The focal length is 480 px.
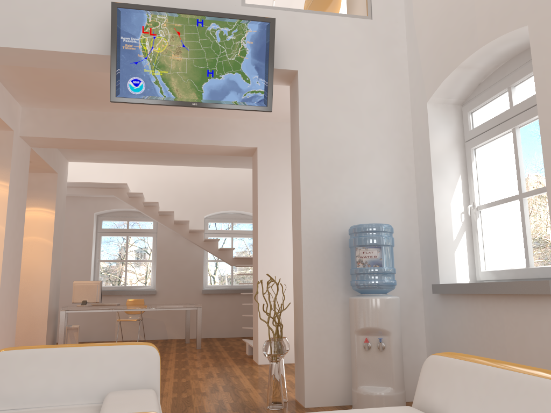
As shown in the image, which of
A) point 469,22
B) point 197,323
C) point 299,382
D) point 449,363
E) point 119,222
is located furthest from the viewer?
point 119,222

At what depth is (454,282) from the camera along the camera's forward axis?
4.07 meters

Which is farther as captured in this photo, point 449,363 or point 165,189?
point 165,189

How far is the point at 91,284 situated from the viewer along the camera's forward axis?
8.04 metres

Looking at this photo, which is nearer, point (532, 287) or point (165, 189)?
point (532, 287)

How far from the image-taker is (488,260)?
4.17 meters

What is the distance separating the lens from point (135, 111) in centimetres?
651

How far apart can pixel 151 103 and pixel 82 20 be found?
97 centimetres

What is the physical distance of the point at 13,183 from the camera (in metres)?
6.06

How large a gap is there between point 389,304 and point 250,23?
105 inches

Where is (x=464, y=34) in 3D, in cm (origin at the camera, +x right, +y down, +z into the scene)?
(149, -136, 377)

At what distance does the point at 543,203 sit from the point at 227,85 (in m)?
4.12

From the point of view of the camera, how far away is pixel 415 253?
4375mm

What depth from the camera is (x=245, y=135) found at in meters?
6.84

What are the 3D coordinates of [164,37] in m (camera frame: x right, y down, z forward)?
(-0.94, -1.44, 4.06)

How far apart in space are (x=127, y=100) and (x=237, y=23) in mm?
1158

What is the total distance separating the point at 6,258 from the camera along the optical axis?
588cm

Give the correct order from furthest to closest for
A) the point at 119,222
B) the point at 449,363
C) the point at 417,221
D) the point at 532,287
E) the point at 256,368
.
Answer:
the point at 119,222, the point at 256,368, the point at 417,221, the point at 532,287, the point at 449,363

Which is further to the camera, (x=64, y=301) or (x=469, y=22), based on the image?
(x=64, y=301)

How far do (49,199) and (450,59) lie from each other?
6.80 m

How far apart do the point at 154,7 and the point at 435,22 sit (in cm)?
244

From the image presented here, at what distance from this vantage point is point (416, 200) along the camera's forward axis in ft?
14.7

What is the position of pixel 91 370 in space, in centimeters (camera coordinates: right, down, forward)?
(-102, 91, 264)
